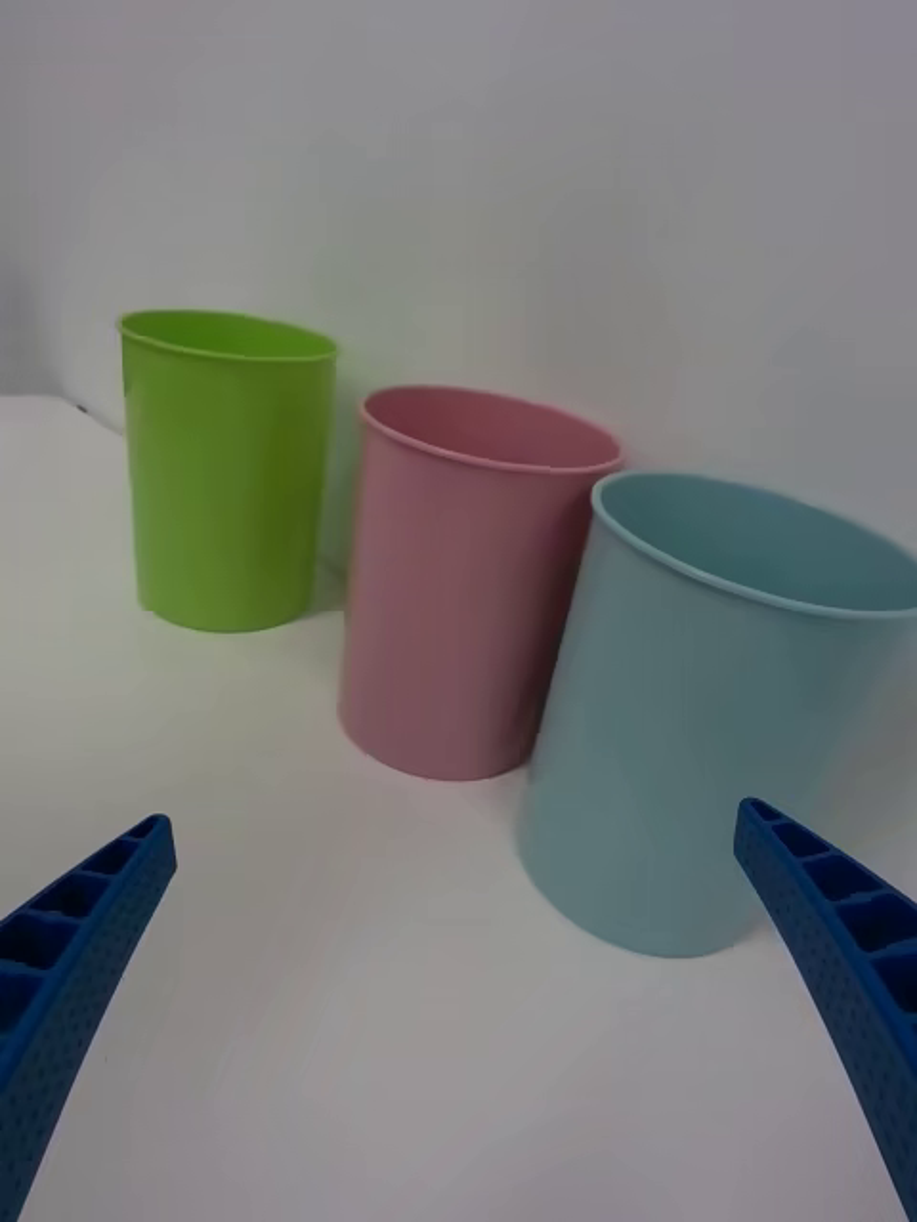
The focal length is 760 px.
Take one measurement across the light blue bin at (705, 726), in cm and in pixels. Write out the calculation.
True span ≈ 26.1 cm
Opposite edges: (665, 957), (772, 492)
Span in the image = √((772 - 665)² + (957 - 492)²) = 477 px
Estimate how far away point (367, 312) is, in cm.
61.4
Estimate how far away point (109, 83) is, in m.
0.773
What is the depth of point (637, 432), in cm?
48.8
